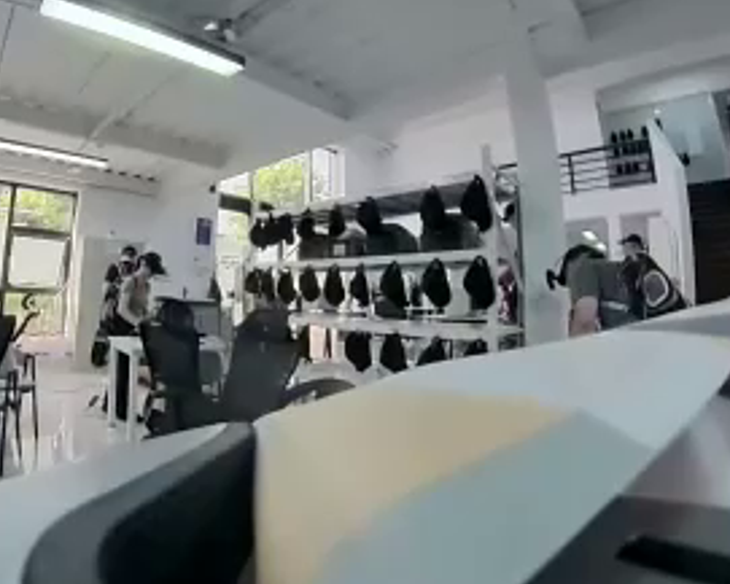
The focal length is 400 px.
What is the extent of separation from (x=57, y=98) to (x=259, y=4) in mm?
2156

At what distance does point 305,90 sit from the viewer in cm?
289.2

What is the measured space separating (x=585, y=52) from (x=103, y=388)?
516.1cm

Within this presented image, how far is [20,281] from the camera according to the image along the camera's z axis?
346.2 cm

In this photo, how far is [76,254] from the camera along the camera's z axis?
3820 millimetres

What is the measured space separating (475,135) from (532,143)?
5.080m

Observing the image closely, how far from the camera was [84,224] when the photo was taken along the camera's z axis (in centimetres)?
390.1

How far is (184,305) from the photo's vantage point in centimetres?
205.2

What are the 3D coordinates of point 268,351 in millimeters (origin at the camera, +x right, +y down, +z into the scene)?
(-487, 315, 2066)

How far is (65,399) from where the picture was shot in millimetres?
3198

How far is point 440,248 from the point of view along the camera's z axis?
7.771 ft

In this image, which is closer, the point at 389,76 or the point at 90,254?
the point at 389,76

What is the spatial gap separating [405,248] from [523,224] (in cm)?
73.4

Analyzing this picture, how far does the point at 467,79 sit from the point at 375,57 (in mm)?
664

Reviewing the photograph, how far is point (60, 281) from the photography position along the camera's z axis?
12.611ft

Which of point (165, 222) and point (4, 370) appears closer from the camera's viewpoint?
point (4, 370)

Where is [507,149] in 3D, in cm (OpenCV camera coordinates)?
(252.6, -235.5, 684.4)

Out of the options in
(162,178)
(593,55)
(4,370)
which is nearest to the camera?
(4,370)

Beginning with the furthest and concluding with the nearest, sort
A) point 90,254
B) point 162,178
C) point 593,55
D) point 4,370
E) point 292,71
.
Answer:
1. point 162,178
2. point 90,254
3. point 292,71
4. point 593,55
5. point 4,370

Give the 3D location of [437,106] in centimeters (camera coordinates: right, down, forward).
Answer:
(61.3, -140.6, 301.3)

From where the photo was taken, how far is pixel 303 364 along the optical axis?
2.854 meters

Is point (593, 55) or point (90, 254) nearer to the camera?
point (593, 55)

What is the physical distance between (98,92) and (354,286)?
8.779 ft
